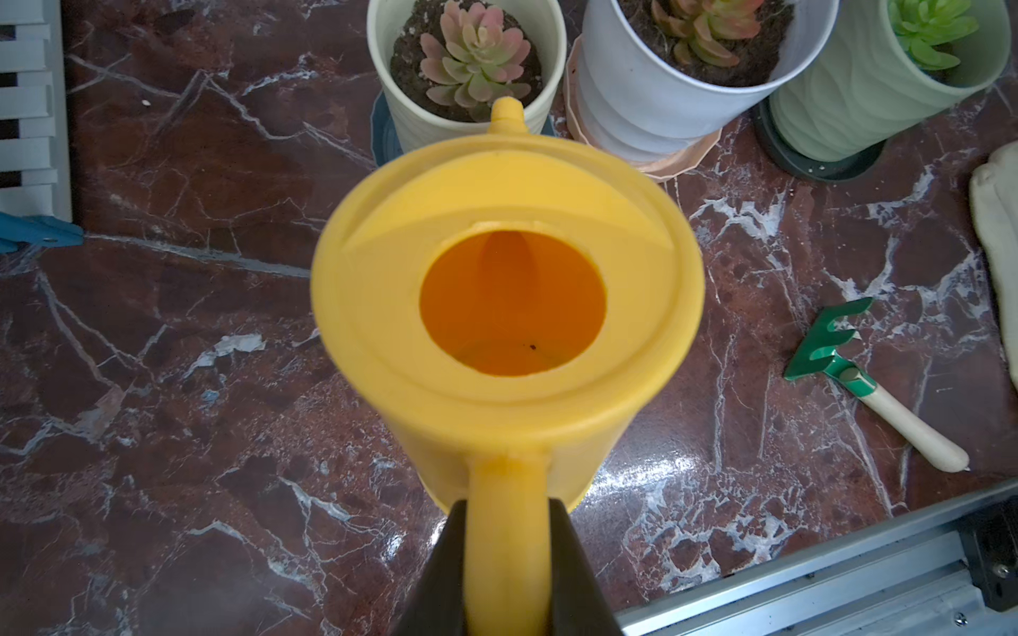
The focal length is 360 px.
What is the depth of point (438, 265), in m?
0.09
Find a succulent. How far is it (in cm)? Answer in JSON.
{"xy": [472, 67], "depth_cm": 19.6}
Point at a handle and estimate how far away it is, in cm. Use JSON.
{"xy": [507, 550], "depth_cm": 6.0}
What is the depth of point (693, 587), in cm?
27.3
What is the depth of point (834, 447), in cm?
29.9
